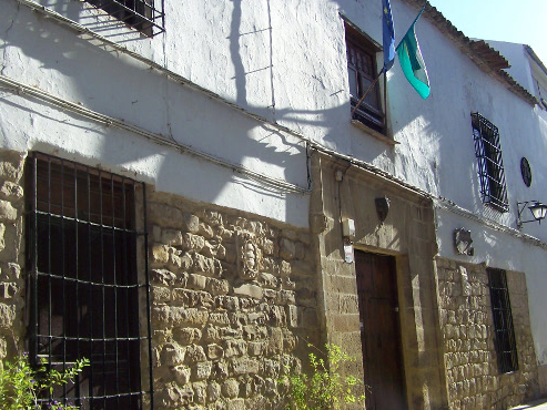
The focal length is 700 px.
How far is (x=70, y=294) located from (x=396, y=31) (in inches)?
254

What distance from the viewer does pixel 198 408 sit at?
4.63m

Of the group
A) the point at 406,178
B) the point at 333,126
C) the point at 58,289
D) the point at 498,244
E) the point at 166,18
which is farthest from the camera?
the point at 498,244

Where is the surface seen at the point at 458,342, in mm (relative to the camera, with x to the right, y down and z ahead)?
(2294, 1715, 8918)

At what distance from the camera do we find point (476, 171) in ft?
35.5

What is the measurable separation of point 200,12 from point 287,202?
174cm

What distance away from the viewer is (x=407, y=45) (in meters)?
8.01

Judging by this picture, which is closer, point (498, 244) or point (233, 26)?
point (233, 26)

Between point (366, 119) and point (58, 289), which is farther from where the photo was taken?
point (366, 119)

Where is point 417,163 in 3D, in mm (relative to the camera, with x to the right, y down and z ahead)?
(1802, -523, 8932)

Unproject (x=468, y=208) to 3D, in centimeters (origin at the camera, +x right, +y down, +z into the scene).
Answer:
(278, 5, 1022)

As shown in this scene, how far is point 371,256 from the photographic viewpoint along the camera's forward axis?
772 centimetres

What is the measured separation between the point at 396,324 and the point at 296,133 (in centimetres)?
282

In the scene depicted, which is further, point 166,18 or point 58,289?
point 166,18

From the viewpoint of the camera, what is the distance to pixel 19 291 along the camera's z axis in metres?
3.58

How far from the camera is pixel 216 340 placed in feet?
16.1

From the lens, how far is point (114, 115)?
4.43 m

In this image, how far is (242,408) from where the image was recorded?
198 inches

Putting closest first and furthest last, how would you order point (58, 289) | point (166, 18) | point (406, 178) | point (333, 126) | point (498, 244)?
point (58, 289), point (166, 18), point (333, 126), point (406, 178), point (498, 244)

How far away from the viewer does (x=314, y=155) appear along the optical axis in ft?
21.5

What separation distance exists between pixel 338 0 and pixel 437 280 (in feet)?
11.6

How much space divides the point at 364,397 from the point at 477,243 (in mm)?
4403

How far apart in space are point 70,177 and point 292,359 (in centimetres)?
248
